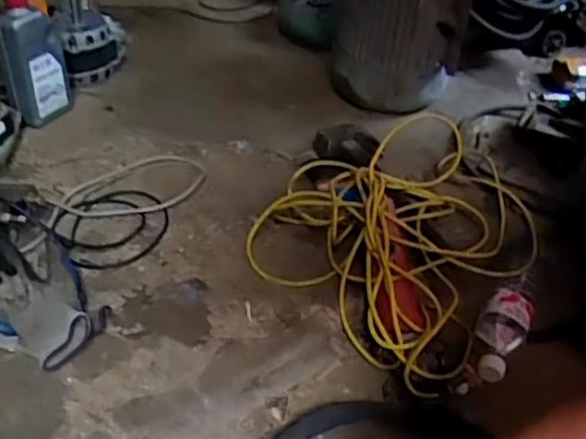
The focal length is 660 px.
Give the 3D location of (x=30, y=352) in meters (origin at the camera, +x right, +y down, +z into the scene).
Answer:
(-0.285, 0.145, 0.726)

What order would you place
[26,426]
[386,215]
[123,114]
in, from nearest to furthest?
[26,426] < [386,215] < [123,114]

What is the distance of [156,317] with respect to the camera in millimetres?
805

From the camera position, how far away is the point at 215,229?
91.8 cm

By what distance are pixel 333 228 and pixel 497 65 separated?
0.356 m

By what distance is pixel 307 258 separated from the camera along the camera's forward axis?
92.0cm

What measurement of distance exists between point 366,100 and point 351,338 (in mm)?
338

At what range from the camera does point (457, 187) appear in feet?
3.127

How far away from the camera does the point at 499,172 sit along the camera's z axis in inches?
38.13

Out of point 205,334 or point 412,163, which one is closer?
point 205,334

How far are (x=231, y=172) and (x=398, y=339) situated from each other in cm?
35.3

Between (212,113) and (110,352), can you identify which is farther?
(212,113)

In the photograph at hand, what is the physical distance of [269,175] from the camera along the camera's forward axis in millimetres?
970

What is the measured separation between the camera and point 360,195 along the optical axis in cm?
89.6

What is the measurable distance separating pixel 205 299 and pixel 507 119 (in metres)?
0.525

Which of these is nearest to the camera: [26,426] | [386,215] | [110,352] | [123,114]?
[26,426]

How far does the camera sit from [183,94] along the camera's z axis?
3.193 ft

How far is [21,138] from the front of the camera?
0.908m

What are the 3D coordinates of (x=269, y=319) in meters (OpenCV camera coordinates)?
(-0.030, 0.126, 0.834)

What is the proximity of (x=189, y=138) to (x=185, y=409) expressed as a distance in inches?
15.95

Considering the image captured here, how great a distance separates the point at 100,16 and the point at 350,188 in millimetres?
399

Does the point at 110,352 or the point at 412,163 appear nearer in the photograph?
the point at 110,352

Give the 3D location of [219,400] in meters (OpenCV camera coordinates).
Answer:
(-0.083, 0.204, 0.748)
